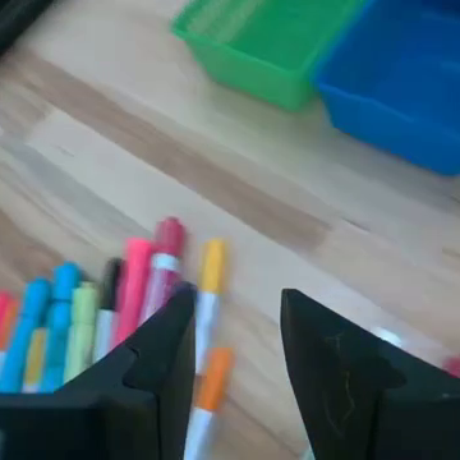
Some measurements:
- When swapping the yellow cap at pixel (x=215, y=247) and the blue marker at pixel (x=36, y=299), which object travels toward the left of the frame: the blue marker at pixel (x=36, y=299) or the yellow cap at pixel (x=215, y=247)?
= the yellow cap
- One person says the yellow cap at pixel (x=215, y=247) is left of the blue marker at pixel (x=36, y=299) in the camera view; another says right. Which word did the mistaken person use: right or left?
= left
